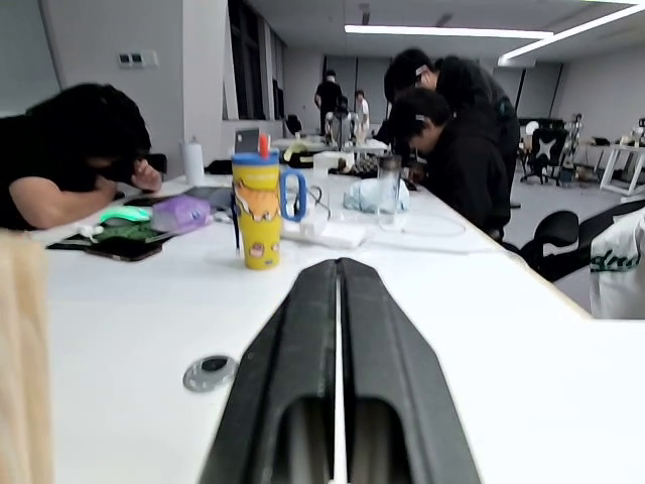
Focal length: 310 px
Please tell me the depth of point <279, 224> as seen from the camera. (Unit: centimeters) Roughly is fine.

59 cm

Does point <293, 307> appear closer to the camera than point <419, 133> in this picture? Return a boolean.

true

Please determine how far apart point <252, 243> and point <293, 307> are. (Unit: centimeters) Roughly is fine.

52 cm

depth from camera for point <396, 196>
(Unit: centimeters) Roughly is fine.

86 cm

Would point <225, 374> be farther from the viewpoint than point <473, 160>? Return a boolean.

false

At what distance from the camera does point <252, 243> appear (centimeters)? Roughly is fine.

57 cm

